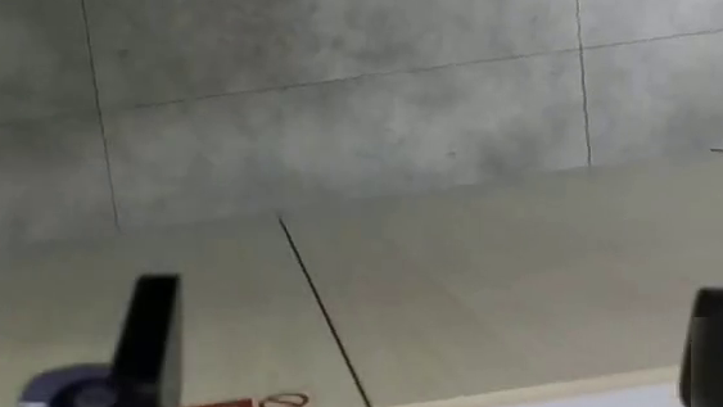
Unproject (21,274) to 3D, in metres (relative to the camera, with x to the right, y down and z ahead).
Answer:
(-0.325, 0.068, 0.871)

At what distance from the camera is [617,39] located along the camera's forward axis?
1.223m

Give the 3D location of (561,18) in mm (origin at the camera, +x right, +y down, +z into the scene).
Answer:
(246, -230, 1209)

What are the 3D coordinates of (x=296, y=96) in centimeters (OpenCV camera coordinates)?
(-8.3, -13.2, 116.8)

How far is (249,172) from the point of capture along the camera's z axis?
1.172 m

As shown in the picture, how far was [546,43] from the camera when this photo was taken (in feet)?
3.969

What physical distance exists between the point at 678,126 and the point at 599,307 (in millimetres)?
788

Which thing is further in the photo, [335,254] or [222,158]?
[222,158]

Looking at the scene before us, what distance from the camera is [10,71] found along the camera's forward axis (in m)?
1.110

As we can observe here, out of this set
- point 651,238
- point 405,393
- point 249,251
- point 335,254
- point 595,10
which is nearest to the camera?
point 405,393

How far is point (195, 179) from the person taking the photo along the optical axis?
3.815 ft

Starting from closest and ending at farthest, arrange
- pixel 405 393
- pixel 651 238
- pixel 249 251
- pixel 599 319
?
pixel 405 393
pixel 599 319
pixel 651 238
pixel 249 251

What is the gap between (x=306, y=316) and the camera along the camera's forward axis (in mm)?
580

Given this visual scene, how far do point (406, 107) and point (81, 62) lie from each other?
0.405 meters

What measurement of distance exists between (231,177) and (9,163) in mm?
275

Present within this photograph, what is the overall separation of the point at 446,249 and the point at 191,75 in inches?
20.78

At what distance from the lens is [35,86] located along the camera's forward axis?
1117mm

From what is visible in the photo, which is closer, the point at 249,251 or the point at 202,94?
the point at 249,251

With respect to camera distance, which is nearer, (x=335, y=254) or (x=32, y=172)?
(x=335, y=254)

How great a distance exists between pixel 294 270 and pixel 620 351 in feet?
1.087

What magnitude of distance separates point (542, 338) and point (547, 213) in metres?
0.370

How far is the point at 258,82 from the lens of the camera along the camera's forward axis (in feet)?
3.802

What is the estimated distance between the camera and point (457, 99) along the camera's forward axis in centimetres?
120.1
